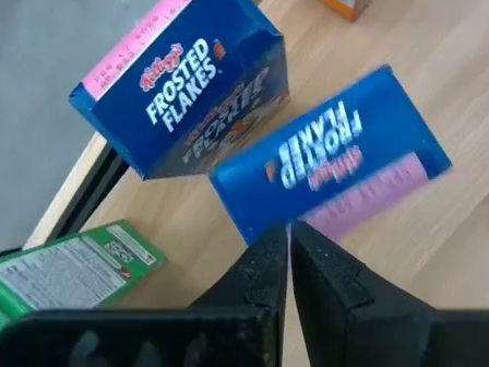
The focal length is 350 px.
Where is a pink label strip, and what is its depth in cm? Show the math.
Pixel: (368, 187)
Edge pixels: (358, 185), (374, 213)
Size in the image = sqrt((374 - 358)**2 + (213 - 185)**2) = 32 px
Real size ~ 1.0 cm
Depth = focal length * real size / size in the image = 350 * 1.0 / 32 = 10.9 cm
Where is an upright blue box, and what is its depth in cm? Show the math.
Pixel: (182, 78)
Edge pixels: (116, 150), (260, 12)
Size in the image = sqrt((260 - 116)**2 + (150 - 12)**2) = 199 px
Real size ~ 6.8 cm
Depth = focal length * real size / size in the image = 350 * 6.8 / 199 = 12.0 cm
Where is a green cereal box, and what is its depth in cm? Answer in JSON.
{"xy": [47, 274], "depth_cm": 15.3}
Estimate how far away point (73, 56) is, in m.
1.195
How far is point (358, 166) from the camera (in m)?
0.111
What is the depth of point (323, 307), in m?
0.070
